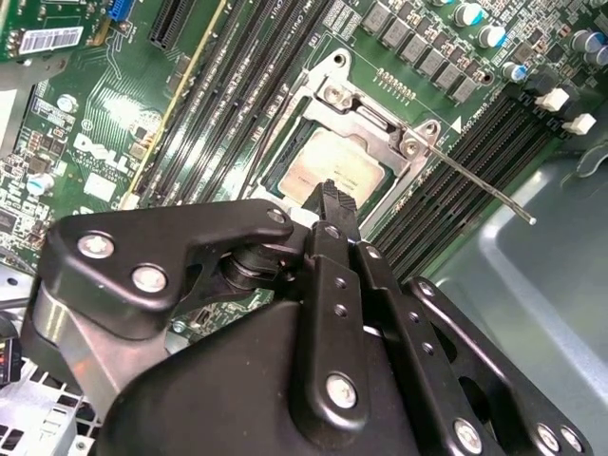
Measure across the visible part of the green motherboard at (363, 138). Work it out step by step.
Physical size: about 25.8 cm
Endpoints: (19, 138), (567, 138)
Size in pixels = 567 - 19 = 548 px
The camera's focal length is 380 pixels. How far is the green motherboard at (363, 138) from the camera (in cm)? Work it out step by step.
Distance = focal length * physical size / size in pixels = 380 * 25.8 / 548 = 17.9 cm
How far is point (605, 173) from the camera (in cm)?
17.0
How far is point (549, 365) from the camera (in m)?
0.15
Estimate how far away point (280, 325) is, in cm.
8.3
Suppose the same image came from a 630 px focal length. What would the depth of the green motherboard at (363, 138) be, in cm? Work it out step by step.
Distance = focal length * physical size / size in pixels = 630 * 25.8 / 548 = 29.7 cm
